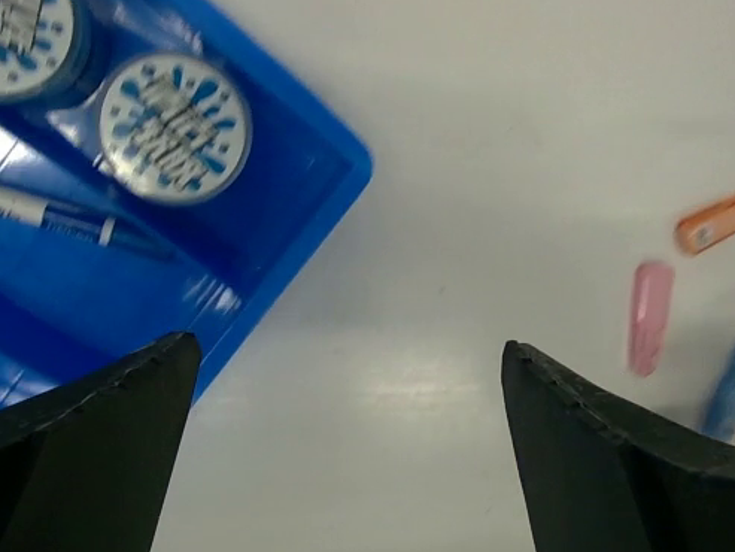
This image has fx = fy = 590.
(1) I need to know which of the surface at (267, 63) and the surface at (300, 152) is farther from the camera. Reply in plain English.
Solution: I'd go with the surface at (300, 152).
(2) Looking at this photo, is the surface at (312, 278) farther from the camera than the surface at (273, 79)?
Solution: yes
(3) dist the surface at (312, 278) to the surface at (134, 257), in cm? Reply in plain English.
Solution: Roughly 10.1 cm in a straight line.
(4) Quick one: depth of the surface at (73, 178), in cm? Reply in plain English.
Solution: About 29.7 cm.
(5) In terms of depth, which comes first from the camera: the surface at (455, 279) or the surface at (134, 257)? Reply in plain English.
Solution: The closer one is the surface at (134, 257).
